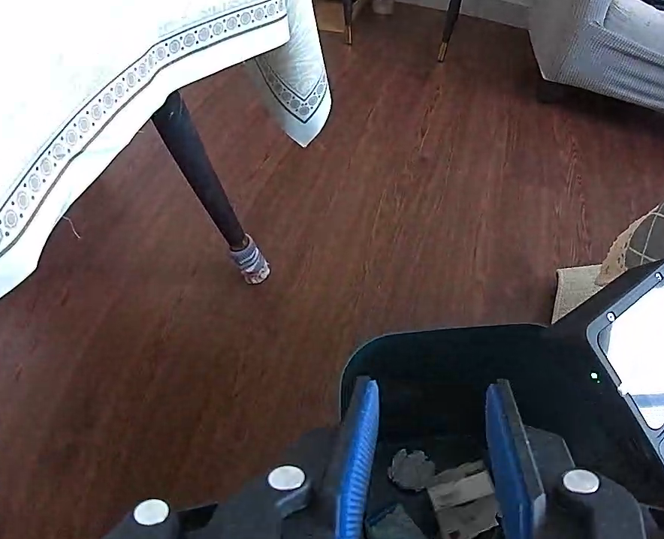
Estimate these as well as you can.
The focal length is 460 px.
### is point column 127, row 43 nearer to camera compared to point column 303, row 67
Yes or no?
yes

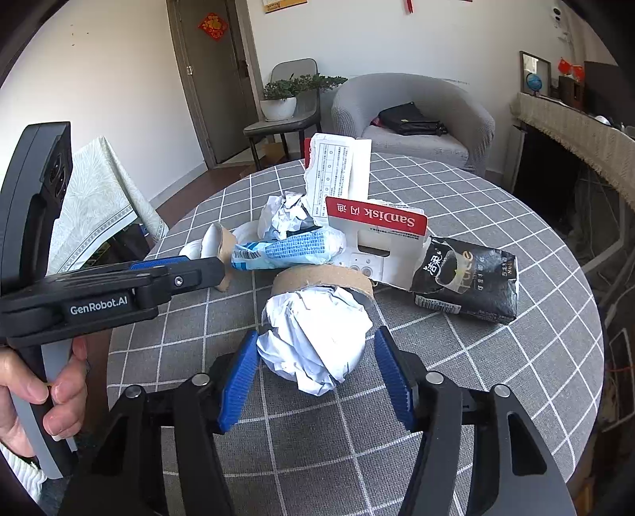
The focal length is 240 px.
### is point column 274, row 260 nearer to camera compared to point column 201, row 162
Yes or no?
yes

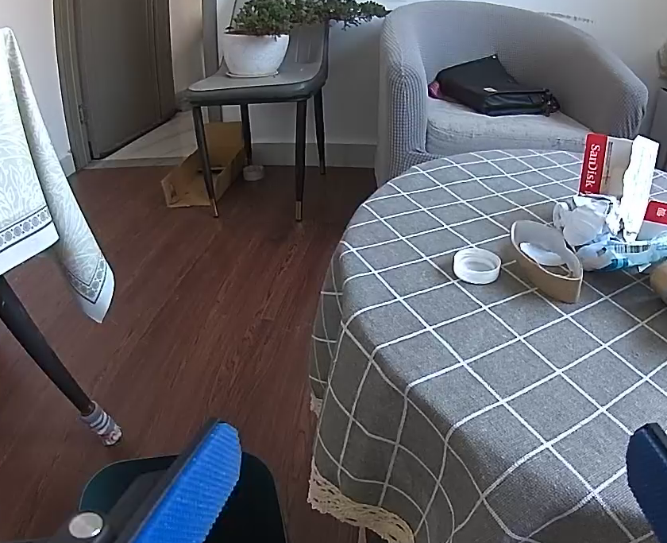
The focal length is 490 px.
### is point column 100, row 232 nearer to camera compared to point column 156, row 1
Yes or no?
yes

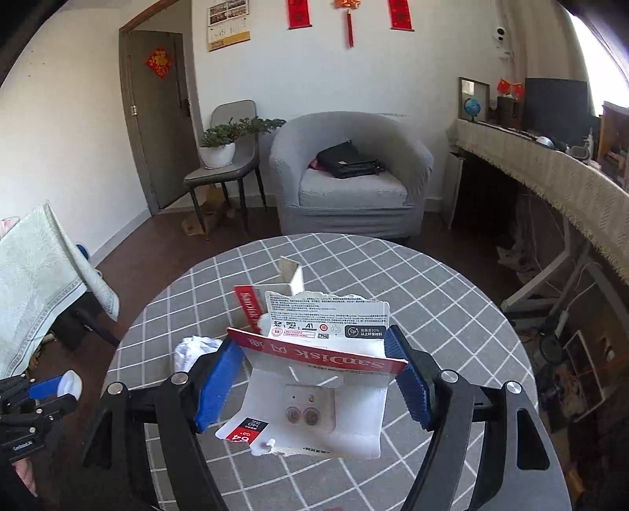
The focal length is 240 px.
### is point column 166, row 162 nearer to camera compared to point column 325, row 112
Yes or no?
no

